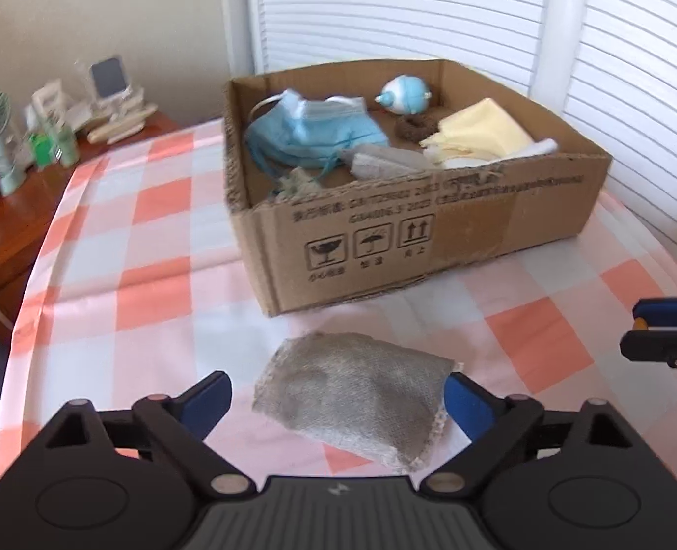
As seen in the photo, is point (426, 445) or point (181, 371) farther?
point (181, 371)

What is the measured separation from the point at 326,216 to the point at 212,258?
0.381ft

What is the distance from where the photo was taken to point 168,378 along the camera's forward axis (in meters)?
0.182

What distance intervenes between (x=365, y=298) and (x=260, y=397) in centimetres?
8.6

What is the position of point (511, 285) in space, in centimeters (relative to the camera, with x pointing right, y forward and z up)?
(11.4, 22.3, -0.6)

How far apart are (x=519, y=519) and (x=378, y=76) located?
1.334ft

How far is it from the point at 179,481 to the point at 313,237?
0.128 metres

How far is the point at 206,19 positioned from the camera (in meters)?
0.732

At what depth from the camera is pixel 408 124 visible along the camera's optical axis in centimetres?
32.2

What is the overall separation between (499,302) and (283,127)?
217 millimetres

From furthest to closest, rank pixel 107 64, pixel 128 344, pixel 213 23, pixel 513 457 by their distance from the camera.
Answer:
pixel 213 23 > pixel 107 64 > pixel 128 344 > pixel 513 457

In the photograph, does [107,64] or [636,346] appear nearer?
[636,346]

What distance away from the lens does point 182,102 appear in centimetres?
84.6

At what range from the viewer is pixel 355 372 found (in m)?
0.155

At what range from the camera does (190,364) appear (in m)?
0.188

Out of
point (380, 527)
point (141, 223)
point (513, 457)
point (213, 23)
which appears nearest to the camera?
point (380, 527)

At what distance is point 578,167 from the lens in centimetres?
19.1

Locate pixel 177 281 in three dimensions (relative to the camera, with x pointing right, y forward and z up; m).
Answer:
(-0.108, 0.230, -0.004)

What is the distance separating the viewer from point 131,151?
37.4 cm

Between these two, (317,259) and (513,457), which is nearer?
(513,457)

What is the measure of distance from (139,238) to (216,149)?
0.142 metres

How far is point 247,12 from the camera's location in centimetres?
76.6

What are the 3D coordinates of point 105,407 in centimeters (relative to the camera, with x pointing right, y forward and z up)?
(-13.2, 16.6, -7.4)
